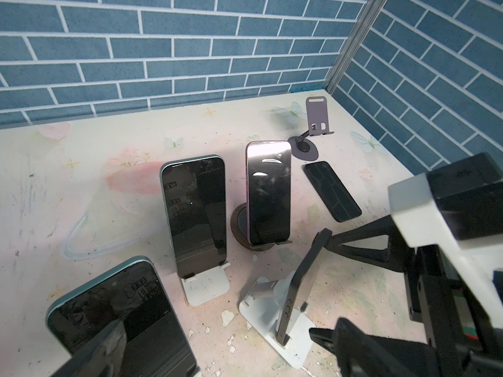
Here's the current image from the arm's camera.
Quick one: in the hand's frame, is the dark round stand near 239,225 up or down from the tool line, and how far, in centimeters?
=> down by 11.6 cm
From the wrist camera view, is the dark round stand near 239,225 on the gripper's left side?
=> no
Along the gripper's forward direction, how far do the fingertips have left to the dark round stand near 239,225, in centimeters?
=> 25.4 cm
